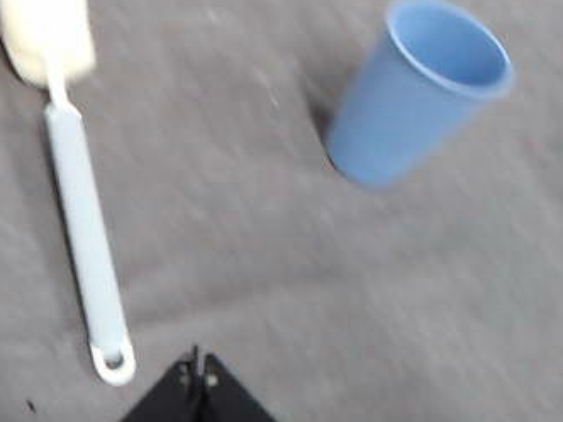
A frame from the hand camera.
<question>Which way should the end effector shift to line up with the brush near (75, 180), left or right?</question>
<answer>left</answer>
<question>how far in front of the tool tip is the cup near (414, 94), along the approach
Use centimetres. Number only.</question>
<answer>32.0</answer>
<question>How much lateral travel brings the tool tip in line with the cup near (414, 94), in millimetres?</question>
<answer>right 123</answer>
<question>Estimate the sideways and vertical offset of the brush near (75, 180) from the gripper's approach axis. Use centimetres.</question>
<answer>left 6.6; down 5.1</answer>
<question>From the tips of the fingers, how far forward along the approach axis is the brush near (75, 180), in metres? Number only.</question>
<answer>0.282</answer>
